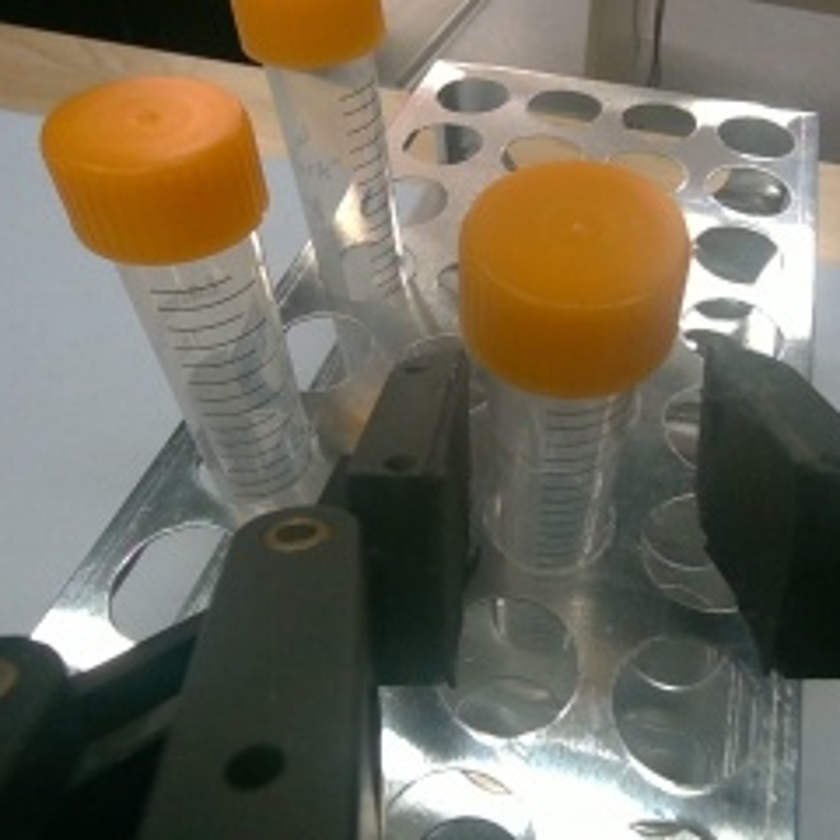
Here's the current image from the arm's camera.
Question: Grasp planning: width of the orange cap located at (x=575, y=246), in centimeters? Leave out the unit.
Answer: 2.0

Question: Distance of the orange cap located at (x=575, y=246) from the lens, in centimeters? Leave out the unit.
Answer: 6.6

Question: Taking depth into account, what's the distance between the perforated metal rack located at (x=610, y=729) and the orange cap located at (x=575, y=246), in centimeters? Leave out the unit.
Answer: 6.1

